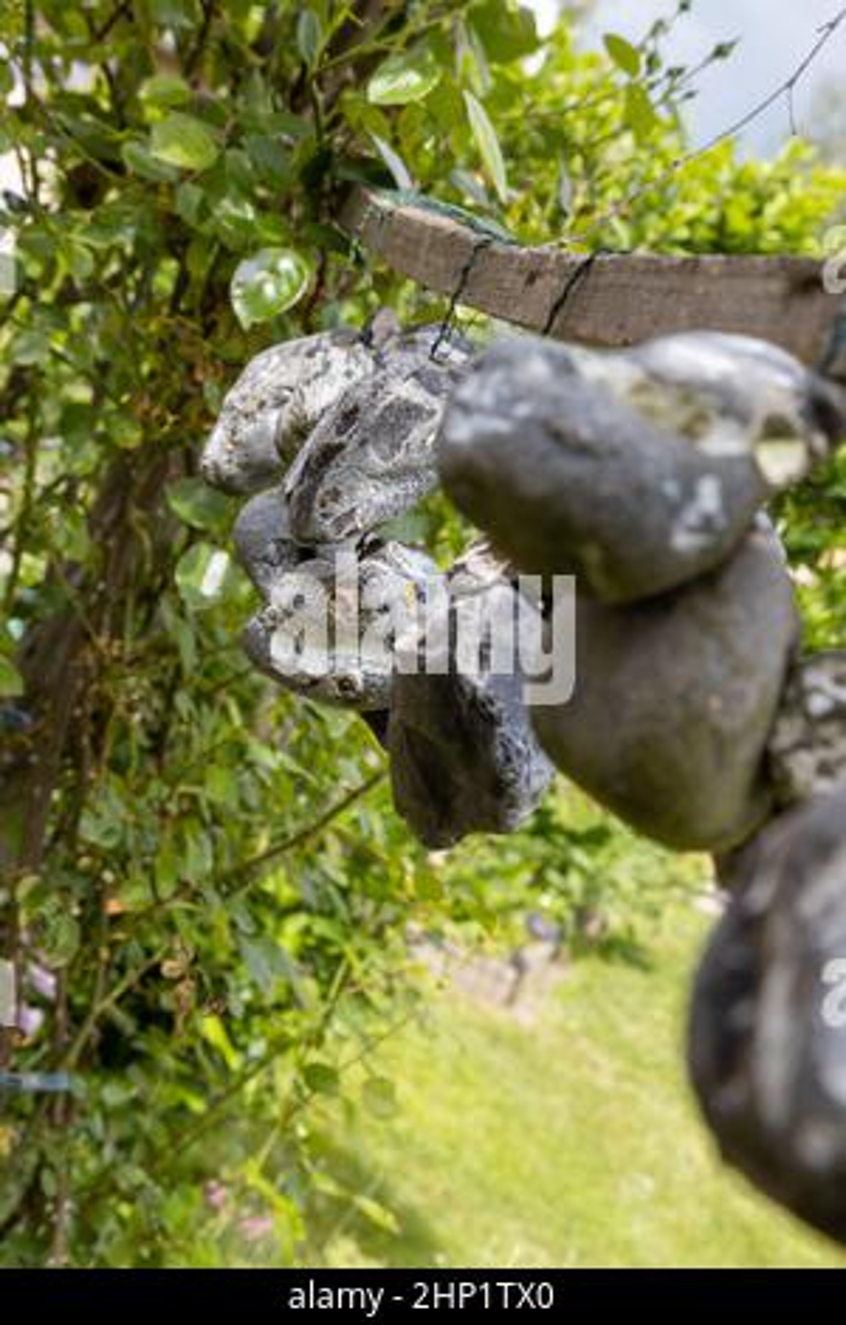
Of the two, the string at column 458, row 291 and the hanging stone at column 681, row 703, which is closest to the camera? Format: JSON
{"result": "hanging stone"}

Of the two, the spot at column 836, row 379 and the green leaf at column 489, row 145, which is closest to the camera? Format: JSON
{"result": "spot at column 836, row 379"}

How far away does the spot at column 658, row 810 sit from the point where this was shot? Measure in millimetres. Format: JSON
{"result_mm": 654}

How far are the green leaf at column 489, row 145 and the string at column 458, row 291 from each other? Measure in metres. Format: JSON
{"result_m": 0.210}

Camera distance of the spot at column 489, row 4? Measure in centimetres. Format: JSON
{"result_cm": 117.8}

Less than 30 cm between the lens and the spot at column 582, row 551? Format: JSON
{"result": false}

